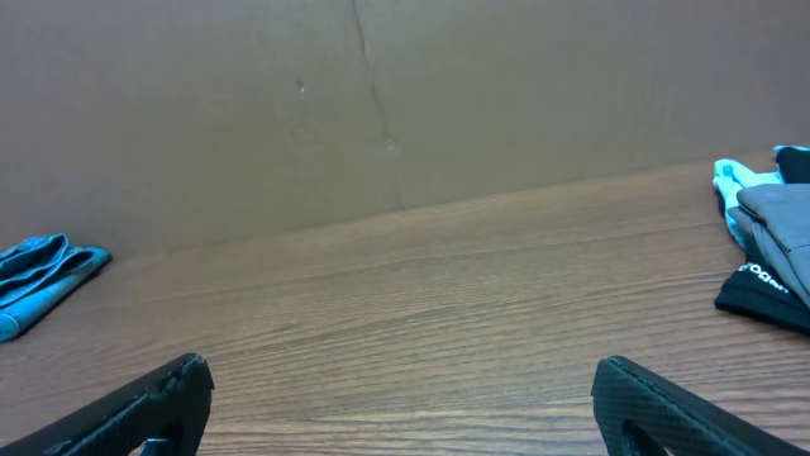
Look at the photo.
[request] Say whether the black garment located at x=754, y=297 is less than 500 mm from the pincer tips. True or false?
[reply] true
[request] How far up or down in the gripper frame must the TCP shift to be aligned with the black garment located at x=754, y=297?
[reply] down 100 mm
